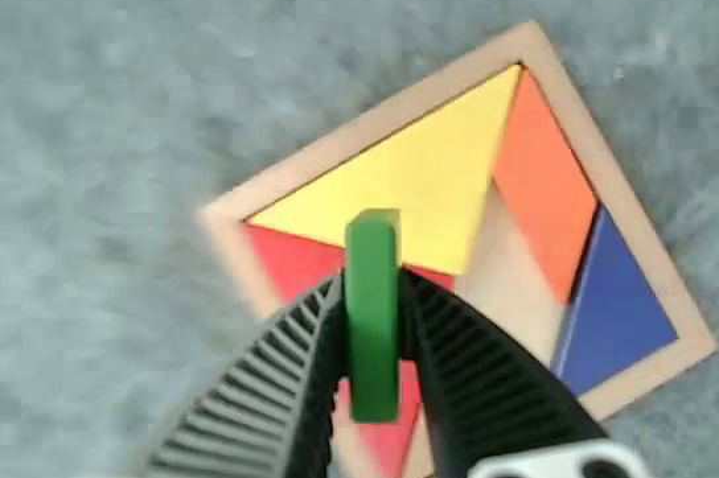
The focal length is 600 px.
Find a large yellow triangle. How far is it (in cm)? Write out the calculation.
Position in the image: (427, 172)
Edges: (382, 141), (459, 273)
Size in pixels = √((459 - 382)² + (273 - 141)²) = 153 px
True size ≈ 4.8 cm
Distance from the camera = focal length × true size / size in pixels = 600 × 4.8 / 153 = 18.8 cm
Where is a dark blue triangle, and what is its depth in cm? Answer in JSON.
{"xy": [615, 321], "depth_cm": 19.0}
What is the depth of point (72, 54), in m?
0.194
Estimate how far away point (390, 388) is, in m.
0.109
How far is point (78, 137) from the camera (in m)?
0.194
